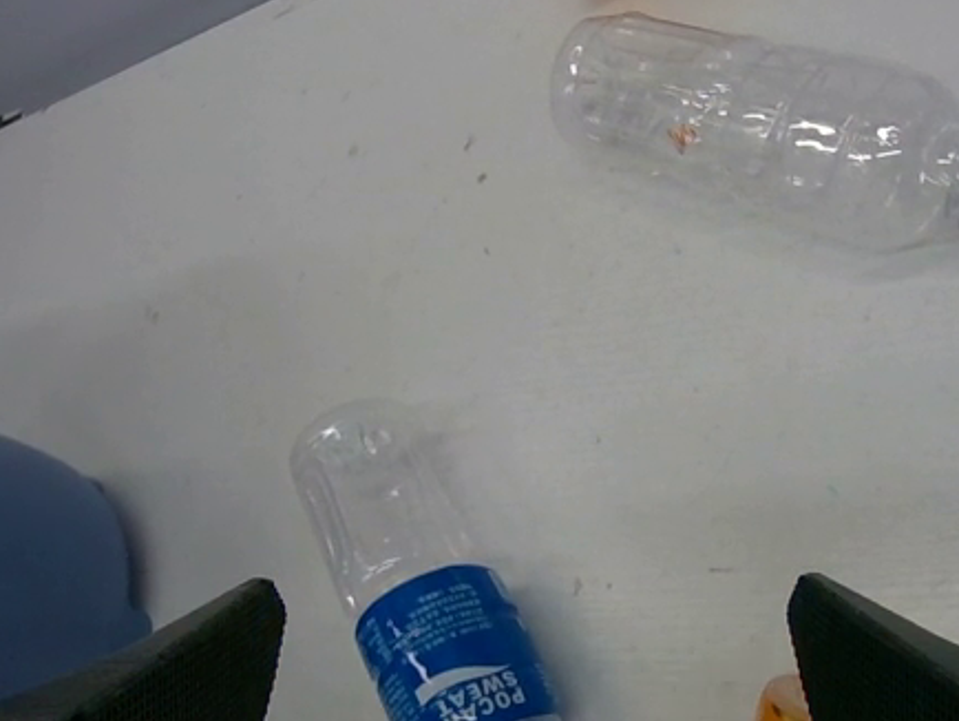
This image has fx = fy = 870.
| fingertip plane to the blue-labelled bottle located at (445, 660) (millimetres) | 71 |
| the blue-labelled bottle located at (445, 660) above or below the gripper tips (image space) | below |
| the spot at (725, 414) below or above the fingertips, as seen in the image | above |
